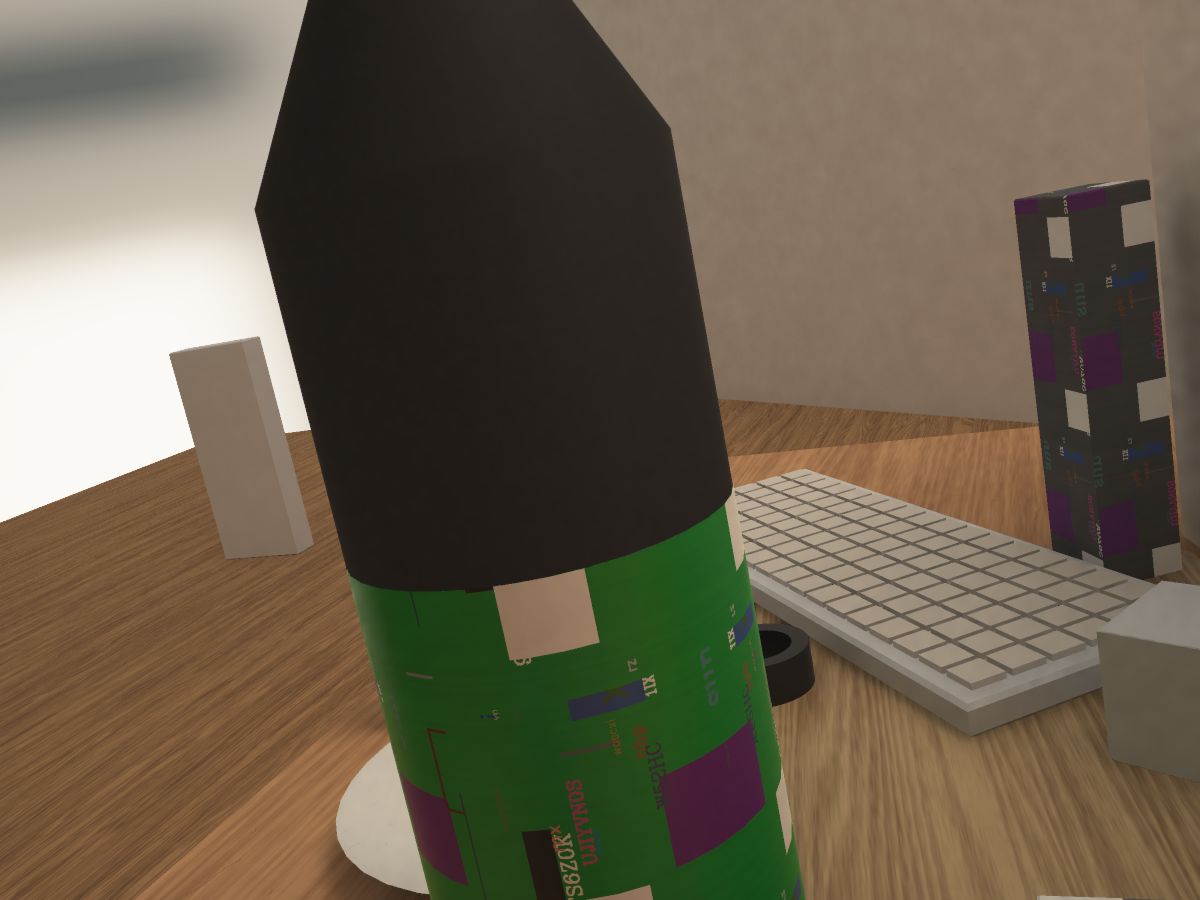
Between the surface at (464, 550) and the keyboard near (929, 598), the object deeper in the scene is the keyboard near (929, 598).
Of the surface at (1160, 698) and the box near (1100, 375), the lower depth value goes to the surface at (1160, 698).
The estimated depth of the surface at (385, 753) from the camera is 46 centimetres.
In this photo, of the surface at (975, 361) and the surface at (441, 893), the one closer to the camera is the surface at (441, 893).
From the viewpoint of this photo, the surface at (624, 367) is 21 centimetres away.
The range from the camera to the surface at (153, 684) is 258 centimetres.
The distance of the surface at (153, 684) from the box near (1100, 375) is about 251 centimetres.
